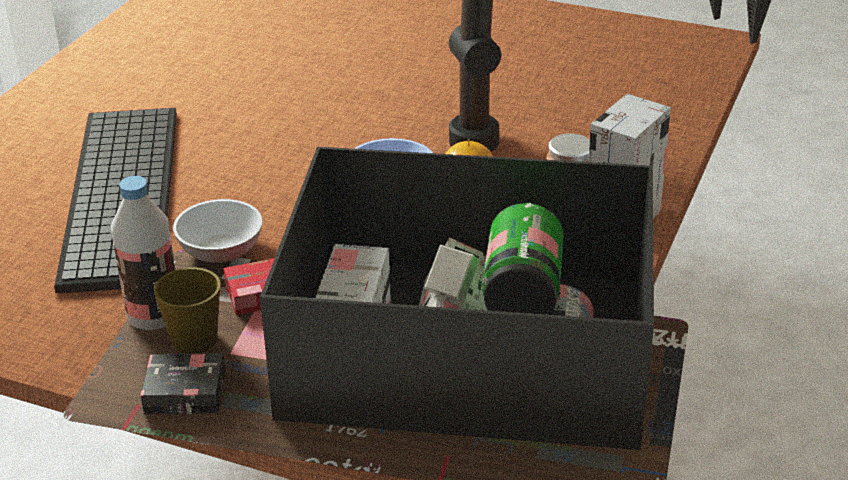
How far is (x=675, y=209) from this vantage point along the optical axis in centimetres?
182.0

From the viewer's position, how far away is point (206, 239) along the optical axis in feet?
5.80

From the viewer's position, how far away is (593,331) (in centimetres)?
136.2

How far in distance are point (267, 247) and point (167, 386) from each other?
31.5 centimetres

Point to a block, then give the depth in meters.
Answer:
[452,273], 1.509 meters

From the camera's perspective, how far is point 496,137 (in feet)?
6.36

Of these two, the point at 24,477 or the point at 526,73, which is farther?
the point at 24,477

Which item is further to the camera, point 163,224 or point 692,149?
point 692,149

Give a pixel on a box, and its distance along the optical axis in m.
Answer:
(183, 383), 1.500 m

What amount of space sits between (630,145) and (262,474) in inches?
43.39

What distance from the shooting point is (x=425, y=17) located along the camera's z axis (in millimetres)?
2309

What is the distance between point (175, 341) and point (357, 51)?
781 mm

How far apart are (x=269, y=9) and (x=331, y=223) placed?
2.512ft

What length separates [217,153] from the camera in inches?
76.94

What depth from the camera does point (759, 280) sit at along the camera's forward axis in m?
2.92

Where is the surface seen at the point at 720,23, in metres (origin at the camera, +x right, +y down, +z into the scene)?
(0.858, -0.626, 3.934)

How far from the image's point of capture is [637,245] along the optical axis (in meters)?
1.65

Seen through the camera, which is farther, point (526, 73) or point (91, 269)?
point (526, 73)

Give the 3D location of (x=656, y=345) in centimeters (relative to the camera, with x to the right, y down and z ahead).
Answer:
(27.1, 12.3, 158.7)
